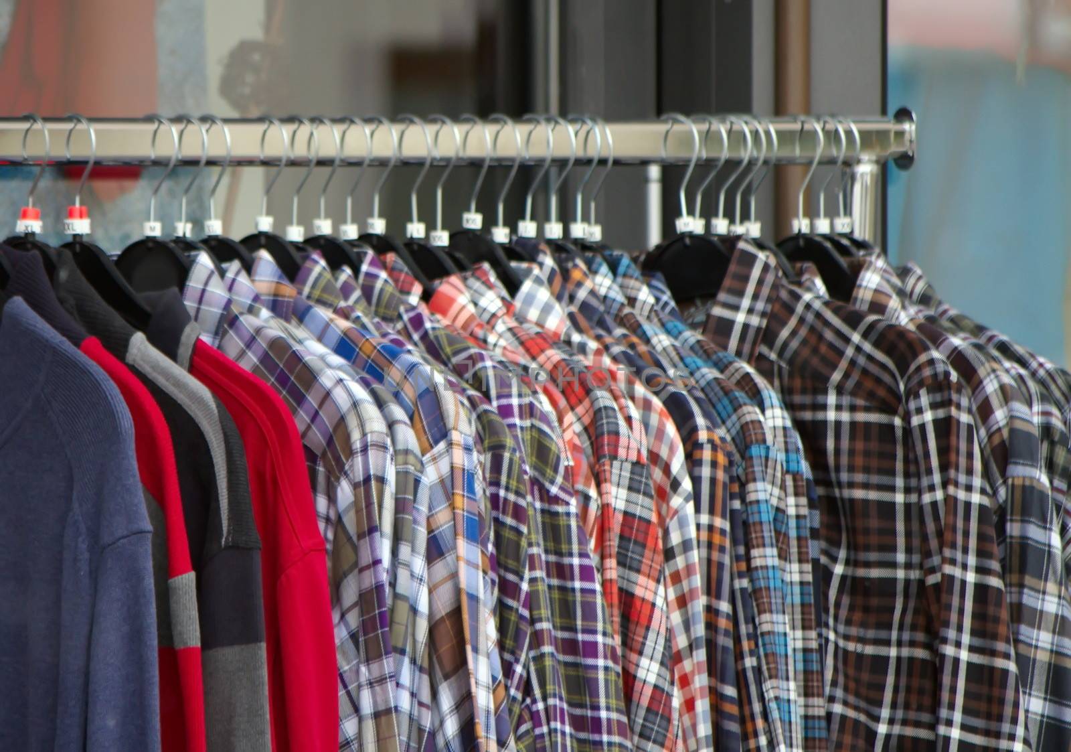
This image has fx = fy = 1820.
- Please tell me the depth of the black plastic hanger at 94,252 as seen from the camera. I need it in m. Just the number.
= 1.3
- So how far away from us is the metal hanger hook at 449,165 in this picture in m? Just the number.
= 1.4
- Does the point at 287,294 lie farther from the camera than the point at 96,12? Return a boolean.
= False
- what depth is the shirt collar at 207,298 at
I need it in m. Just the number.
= 1.3
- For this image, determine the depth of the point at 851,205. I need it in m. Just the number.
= 1.5
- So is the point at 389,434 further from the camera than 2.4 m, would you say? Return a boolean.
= False
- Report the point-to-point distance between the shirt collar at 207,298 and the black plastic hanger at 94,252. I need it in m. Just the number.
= 0.1
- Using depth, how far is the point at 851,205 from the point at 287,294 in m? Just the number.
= 0.5
